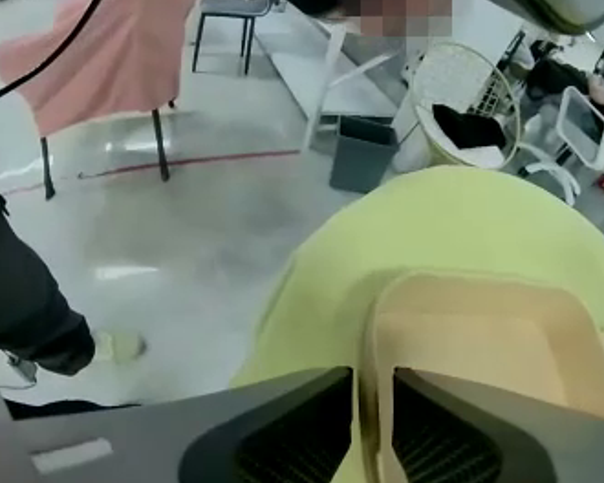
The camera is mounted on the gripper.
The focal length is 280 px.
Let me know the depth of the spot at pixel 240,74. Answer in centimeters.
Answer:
Looks like 165 centimeters.
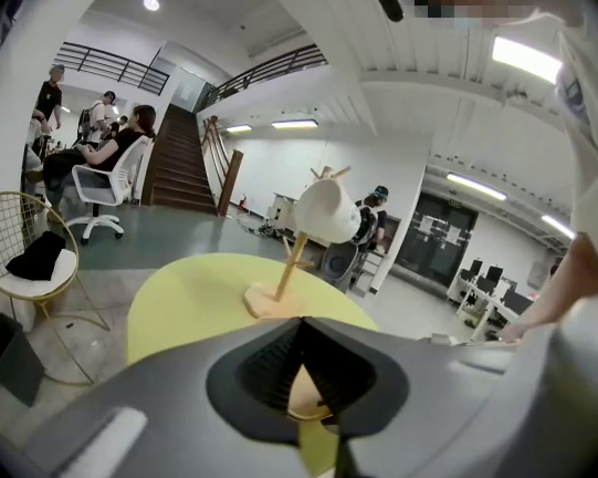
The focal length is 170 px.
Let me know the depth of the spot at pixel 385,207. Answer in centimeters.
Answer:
Looks like 255 centimeters.
